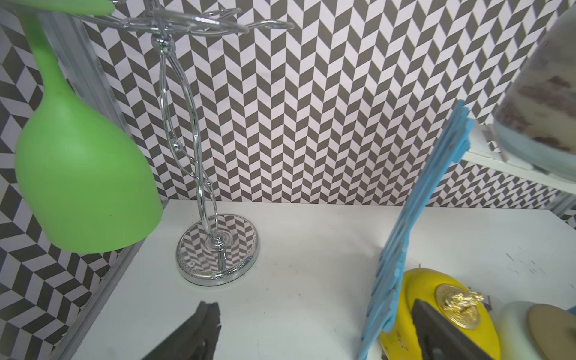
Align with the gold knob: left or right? With respect to the fingers, the gold knob is located on the right.
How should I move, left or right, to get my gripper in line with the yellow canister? Relative to my fingers, the yellow canister is on my right.
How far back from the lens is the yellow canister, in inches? From where the picture was taken, the yellow canister is about 10.6 inches away.
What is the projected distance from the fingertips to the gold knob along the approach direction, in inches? Moving straight along its axis, the tool tip reaches the level of the gold knob after 3.9 inches.
